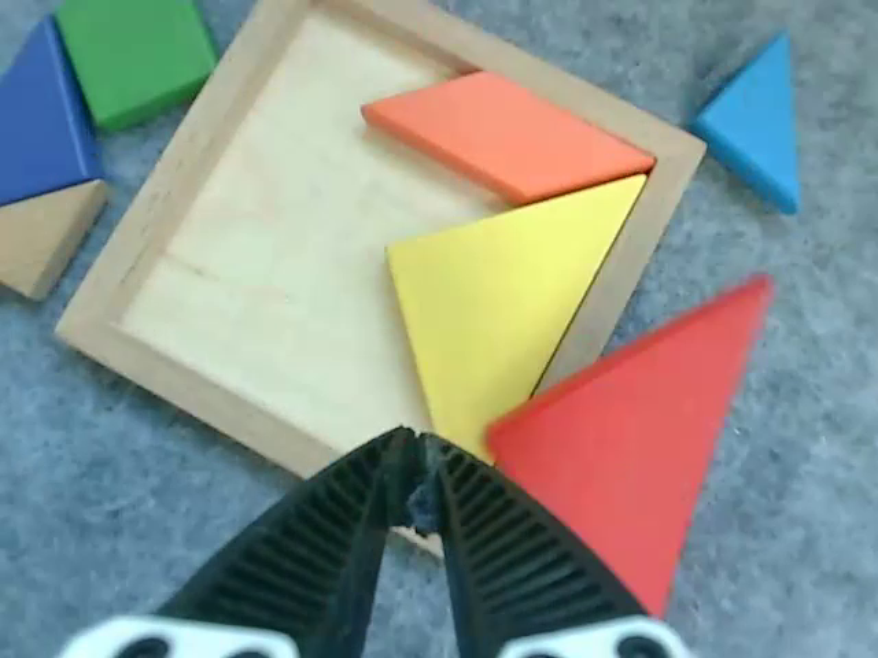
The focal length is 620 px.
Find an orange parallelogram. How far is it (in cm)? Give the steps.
Position in the image: (501, 130)
Edges: (481, 186), (532, 92)
Size in pixels = sqrt((532 - 481)**2 + (186 - 92)**2) = 107 px
Real size ~ 3.2 cm
Depth = focal length * real size / size in pixels = 620 * 3.2 / 107 = 18.5 cm
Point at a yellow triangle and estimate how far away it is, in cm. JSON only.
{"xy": [501, 294], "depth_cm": 17.5}
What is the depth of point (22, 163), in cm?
18.2
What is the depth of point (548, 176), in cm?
17.9
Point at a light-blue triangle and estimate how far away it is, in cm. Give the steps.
Position in the image: (755, 115)
Edges: (692, 130), (793, 122)
Size in pixels = sqrt((793 - 692)**2 + (130 - 122)**2) = 101 px
Real size ~ 2.9 cm
Depth = focal length * real size / size in pixels = 620 * 2.9 / 101 = 17.8 cm
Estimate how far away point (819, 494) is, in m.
0.17
